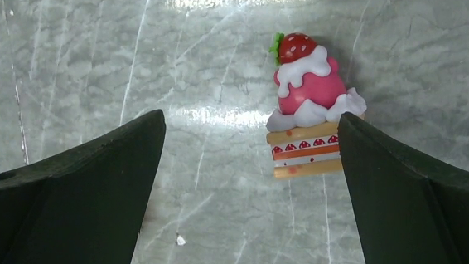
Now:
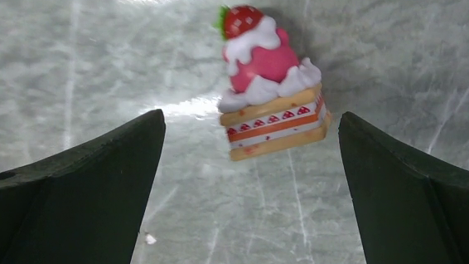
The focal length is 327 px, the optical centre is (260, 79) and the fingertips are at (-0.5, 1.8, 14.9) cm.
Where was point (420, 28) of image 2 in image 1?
[468, 73]
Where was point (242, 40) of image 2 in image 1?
[295, 65]
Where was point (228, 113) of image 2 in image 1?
[275, 132]
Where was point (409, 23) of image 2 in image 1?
[457, 67]
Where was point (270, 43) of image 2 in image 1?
[321, 71]
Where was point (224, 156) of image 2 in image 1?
[260, 172]
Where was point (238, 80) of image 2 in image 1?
[287, 102]
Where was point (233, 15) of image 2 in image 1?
[289, 42]
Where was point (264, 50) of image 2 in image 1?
[316, 76]
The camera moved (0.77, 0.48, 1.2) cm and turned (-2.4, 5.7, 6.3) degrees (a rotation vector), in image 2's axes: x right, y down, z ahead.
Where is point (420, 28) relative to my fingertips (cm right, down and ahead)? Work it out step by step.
Match in image 1: (468, 73)
Lens distortion: small
With the camera's turn undone = (468, 73) rotated by (2.4, -5.7, -6.3) degrees = (423, 40)
Disparity in y = 40 - 28 = 12 px
Pixels from centre = 40 - 79 = -39 px
Depth = (focal length * move down - pixels from centre * move ahead) / disparity = (327 * 0.48 - (-39) * 1.2) / 12 = (156.96 - (-46.8)) / 12 = 203.76 / 12 = 17.0 cm
Right of the camera = (x - centre x) * depth / focal length = (420 - 260) * 17.0 / 327 = 8.3 cm
Down from the camera = (y - centre y) * depth / focal length = (28 - 79) * 17.0 / 327 = -2.7 cm
Offset = (right, down, depth) - fingertips = (8.3, -2.7, 17.0) - (-0.5, 1.8, 14.9) = (8.8, -4.5, 2.1) cm
Would closing now pinch that exact spot? no
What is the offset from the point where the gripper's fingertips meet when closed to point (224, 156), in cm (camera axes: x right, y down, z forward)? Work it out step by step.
Match in image 1: (260, 172)
Lens distortion: small
With the camera's turn undone = (260, 172) rotated by (2.4, -5.7, -6.3) degrees = (237, 159)
Disparity in x = 237 - 224 = 13 px
Pixels from centre = 237 - 260 = -23 px
Depth = (focal length * move right - pixels from centre * move ahead) / disparity = (327 * 0.77 - (-23) * 1.2) / 13 = (251.79 - (-27.6)) / 13 = 279.39 / 13 = 21.5 cm
Right of the camera = (x - centre x) * depth / focal length = (224 - 260) * 21.5 / 327 = -2.4 cm
Down from the camera = (y - centre y) * depth / focal length = (156 - 79) * 21.5 / 327 = 5.1 cm
Offset = (right, down, depth) - fingertips = (-2.4, 5.1, 21.5) - (-0.5, 1.8, 14.9) = (-1.9, 3.3, 6.6) cm
Would closing now pinch that exact spot? no
